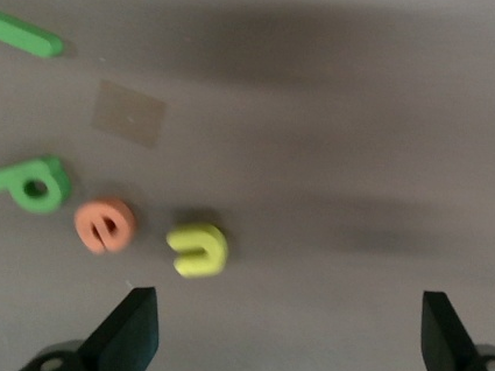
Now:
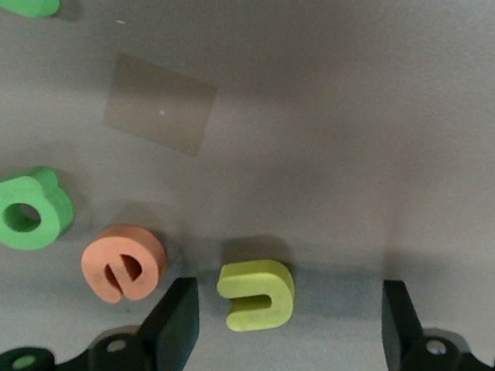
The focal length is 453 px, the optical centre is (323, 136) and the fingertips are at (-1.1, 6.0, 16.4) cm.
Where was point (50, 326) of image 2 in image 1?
[54, 269]
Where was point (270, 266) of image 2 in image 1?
[205, 227]
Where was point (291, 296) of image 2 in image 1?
[222, 248]
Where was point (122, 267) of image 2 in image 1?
[104, 227]
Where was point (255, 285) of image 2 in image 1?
[194, 241]
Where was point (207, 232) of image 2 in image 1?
[163, 202]
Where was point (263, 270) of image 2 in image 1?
[200, 230]
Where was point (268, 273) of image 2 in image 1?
[204, 232]
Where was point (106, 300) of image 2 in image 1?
[93, 250]
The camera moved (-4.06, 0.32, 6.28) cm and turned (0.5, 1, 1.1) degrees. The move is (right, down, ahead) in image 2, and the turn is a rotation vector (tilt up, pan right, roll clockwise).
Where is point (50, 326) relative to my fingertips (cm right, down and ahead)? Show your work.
Match in image 1: (54, 269)
Lens distortion: small
Corrected for the turn = (54, 269) rotated by (-0.5, -1, -1.1) degrees = (45, 280)
Parallax in y = 280 − 326 = -46 px
Pixels from centre = 280 − 136 = 144 px
Depth = (focal length × move down − pixels from centre × move ahead) ÷ parallax = (453 × 0.32 − 144 × 6.28) ÷ (-46) = (144.96 − 904.32) ÷ (-46) = -759.36 ÷ (-46) = 16.5 cm
Right of the camera ≈ -10.1 cm
Down from the camera ≈ 7.0 cm
From the fingertips = (right, down, depth) − fingertips = (-10.1, 7.0, 16.5) − (-1.1, 6.0, 16.4) = (-9.0, 1.0, 0.1) cm
Between the fingers? no
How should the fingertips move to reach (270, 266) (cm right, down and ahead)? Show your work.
Match in image 1: (205, 227)
Lens distortion: small
Corrected for the turn = (205, 227) rotated by (-0.5, -1, -1.1) degrees = (198, 234)
Parallax in x = 198 − 270 = -72 px
Pixels from centre = 198 − 323 = -125 px
Depth = (focal length × move right − pixels from centre × move ahead) ÷ parallax = (453 × (-4.06) − (-125) × 6.28) ÷ (-72) = (-1839.18 − (-785)) ÷ (-72) = -1054.18 ÷ (-72) = 14.6 cm
Right of the camera = (x − centre x) × depth ÷ focal length = (270 − 323) × 14.6 ÷ 453 = -1.7 cm
Down from the camera = (y − centre y) × depth ÷ focal length = (266 − 136) × 14.6 ÷ 453 = 4.2 cm
From the fingertips = (right, down, depth) − fingertips = (-1.7, 4.2, 14.6) − (-1.1, 6.0, 16.4) = (-0.6, -1.8, -1.8) cm
Between the fingers? no
